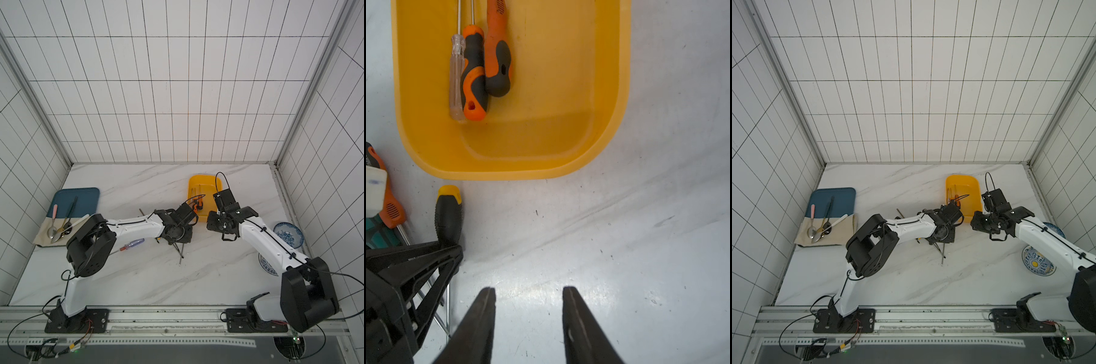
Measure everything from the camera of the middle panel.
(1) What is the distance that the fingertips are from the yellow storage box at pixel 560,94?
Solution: ~153 mm
